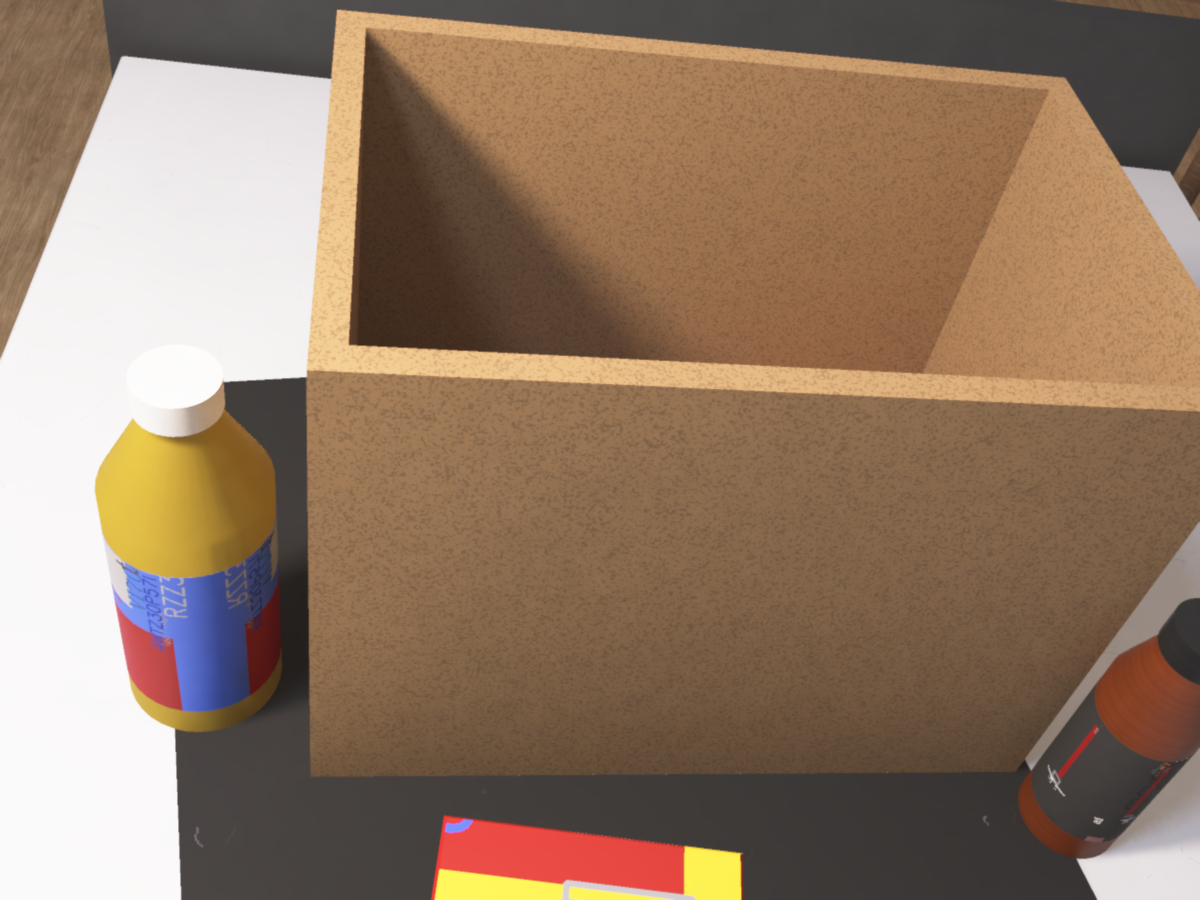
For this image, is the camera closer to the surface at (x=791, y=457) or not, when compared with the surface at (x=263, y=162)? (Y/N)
Y
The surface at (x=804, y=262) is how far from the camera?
596 millimetres
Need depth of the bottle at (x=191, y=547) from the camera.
443 millimetres
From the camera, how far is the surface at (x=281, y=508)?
609 millimetres
